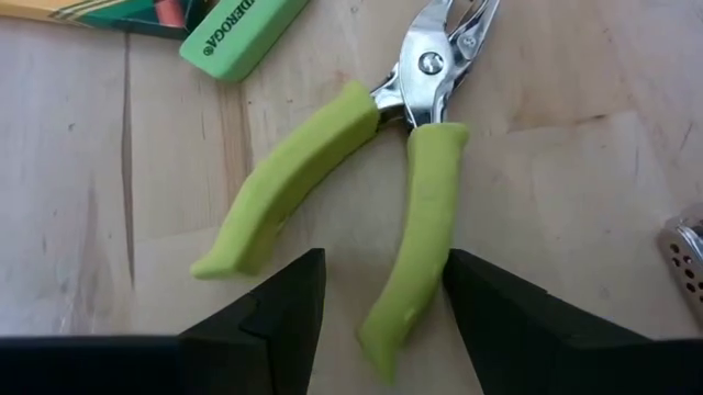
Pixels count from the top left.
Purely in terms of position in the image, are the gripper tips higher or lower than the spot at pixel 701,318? Higher.
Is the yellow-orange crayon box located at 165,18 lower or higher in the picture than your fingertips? Higher.
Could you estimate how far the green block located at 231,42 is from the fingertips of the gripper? 9.0 centimetres.
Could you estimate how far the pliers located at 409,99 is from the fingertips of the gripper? 5.1 centimetres.
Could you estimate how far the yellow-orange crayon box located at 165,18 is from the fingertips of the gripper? 11.5 centimetres.
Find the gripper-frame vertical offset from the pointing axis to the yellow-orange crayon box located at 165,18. Up: 7.4 centimetres.
